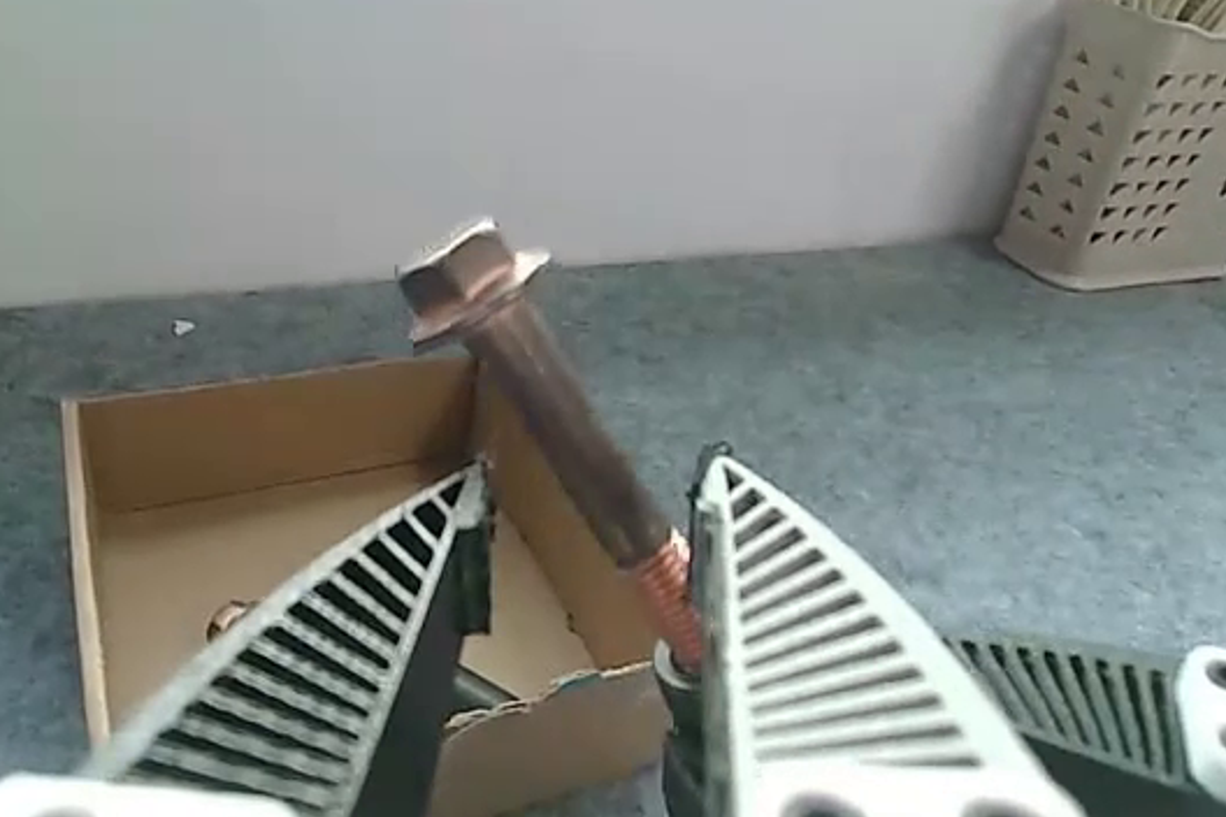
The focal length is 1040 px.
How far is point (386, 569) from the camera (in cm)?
11.4
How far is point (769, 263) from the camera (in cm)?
61.7
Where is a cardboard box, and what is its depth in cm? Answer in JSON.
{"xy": [207, 490], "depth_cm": 37.9}
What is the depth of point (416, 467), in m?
0.410
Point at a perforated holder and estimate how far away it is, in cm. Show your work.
Location: (1141, 182)
Edges: (1105, 287), (1189, 26)
Apparent size = sqrt((1189 - 1105)**2 + (287 - 26)**2) = 274 px
Physical size ~ 16.1 cm
Distance from the camera = focal length * physical size / apparent size = 1040 * 16.1 / 274 = 61.1 cm
